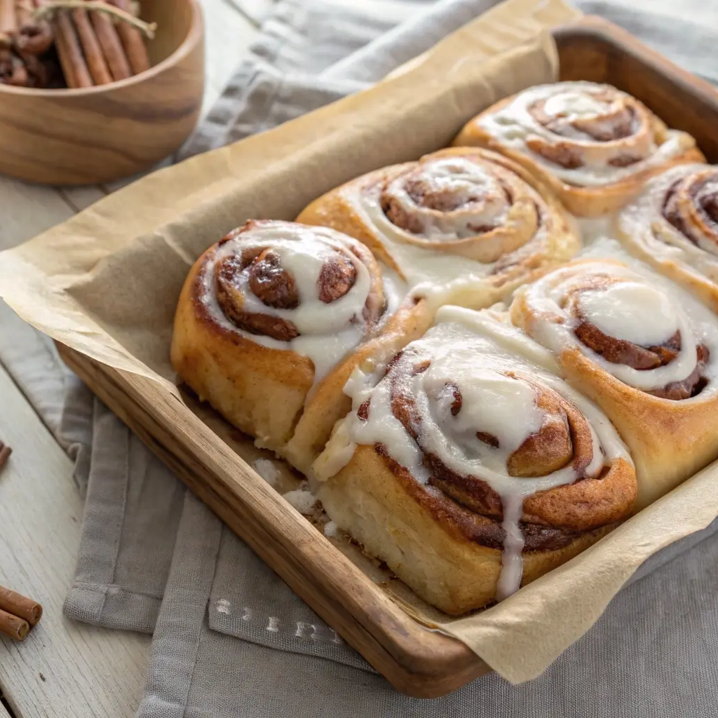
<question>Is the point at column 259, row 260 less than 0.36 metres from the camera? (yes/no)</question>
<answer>No</answer>
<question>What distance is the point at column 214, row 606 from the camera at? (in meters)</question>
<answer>0.476 metres</answer>
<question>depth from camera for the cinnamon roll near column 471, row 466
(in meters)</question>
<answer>0.458 metres</answer>
